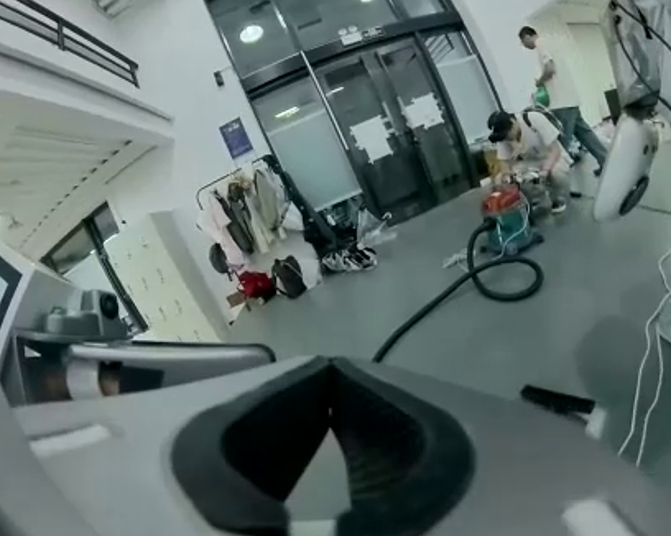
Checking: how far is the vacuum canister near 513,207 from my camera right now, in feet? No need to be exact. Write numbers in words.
five feet

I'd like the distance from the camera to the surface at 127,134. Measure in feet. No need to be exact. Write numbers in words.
six feet

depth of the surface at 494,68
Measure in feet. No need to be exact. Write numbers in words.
nine feet

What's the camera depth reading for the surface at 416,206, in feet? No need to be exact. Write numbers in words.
eleven feet

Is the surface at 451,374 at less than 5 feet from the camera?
yes

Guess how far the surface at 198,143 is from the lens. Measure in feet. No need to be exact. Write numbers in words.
nine feet

